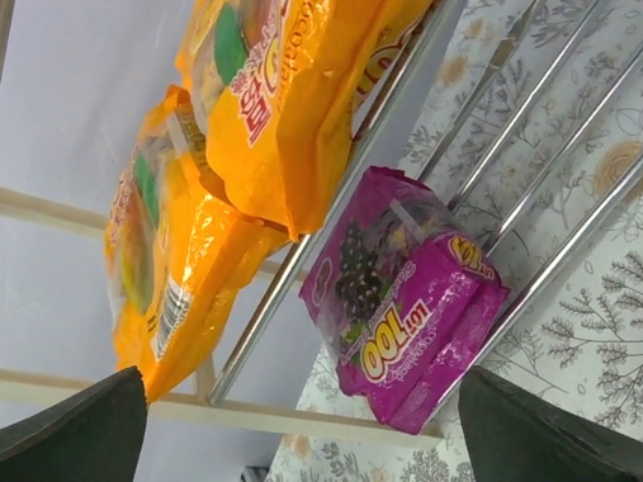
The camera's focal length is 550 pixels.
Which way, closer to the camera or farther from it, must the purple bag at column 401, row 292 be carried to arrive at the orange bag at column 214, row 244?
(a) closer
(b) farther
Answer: a
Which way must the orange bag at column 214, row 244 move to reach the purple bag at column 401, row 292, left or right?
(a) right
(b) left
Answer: a
